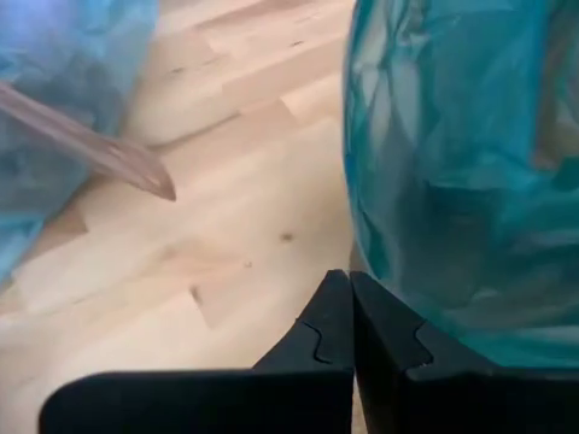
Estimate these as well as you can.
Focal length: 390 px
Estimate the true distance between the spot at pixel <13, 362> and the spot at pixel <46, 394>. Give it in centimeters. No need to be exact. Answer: 4 cm
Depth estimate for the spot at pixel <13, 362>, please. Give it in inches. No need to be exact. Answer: 12 in
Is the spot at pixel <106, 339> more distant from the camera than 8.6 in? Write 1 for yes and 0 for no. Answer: 1
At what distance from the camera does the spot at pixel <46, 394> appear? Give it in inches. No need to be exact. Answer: 12 in
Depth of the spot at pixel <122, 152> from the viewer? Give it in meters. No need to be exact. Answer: 0.28 m
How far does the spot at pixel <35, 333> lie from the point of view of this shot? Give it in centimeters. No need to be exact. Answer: 32 cm
